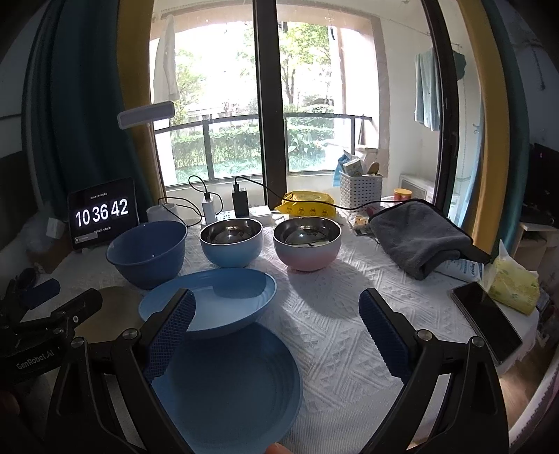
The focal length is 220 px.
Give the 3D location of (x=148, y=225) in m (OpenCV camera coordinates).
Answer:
(-0.266, -0.005, 0.390)

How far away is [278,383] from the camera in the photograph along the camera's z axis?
0.578 ft

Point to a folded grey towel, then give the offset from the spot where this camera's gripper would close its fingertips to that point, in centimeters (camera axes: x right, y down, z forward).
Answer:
(419, 238), offset (28.4, -1.7, 23.3)

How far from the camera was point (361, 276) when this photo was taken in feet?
1.11

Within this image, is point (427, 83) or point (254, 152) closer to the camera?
point (427, 83)

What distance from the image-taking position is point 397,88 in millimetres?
1648

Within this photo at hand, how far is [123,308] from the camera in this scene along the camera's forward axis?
26.6 cm

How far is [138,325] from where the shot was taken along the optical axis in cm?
23.5

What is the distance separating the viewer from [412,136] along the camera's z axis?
1872 mm

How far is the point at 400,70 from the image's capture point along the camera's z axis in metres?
1.53

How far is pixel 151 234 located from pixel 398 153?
2.41 meters

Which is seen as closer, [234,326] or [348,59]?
[234,326]

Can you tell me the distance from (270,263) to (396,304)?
23.4 cm

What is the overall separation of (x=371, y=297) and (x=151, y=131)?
0.62 m

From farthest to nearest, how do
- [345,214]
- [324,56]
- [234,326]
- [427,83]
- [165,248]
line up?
[324,56], [427,83], [345,214], [165,248], [234,326]

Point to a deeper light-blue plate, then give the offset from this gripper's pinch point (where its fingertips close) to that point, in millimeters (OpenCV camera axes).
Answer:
(223, 297), offset (-83, 71, 186)

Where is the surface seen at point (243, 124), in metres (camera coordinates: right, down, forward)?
(-0.315, -0.978, 1.850)

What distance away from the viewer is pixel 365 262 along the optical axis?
36.9 centimetres

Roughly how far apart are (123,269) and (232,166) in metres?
1.89
